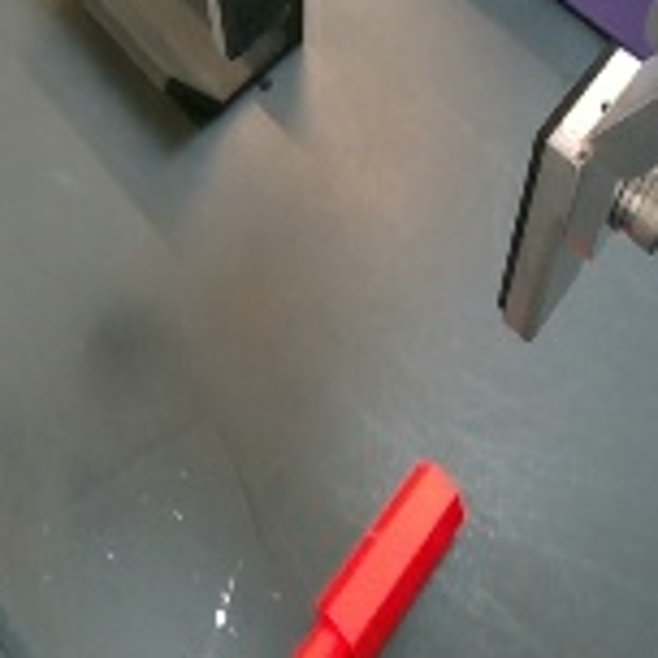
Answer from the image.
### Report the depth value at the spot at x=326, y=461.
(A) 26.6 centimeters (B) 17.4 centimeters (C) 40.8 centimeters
A

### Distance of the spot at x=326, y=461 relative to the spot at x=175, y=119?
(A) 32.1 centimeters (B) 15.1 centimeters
B

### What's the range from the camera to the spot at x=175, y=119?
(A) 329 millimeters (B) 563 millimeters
A

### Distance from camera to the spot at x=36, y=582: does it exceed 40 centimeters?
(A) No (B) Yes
A

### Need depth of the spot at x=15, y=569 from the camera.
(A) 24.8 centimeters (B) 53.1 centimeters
A

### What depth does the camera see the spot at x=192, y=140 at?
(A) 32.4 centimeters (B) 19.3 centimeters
A

